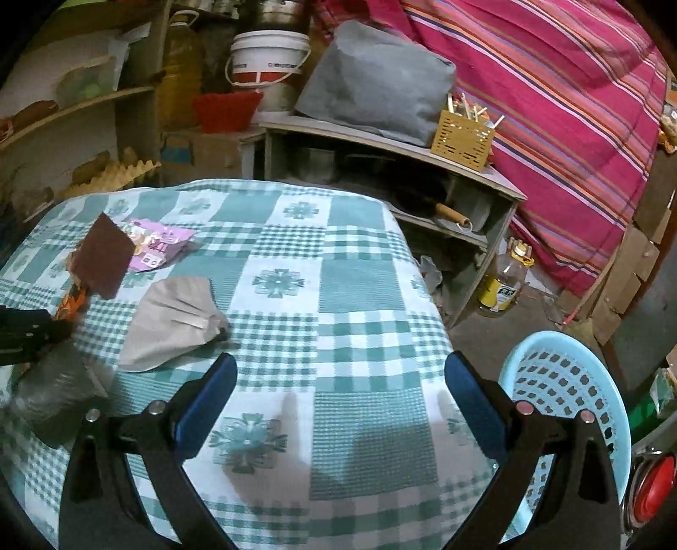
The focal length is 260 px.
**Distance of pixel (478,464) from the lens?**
126 millimeters

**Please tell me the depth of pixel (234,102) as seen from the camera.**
576 millimeters

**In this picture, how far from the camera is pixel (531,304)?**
1117 millimeters

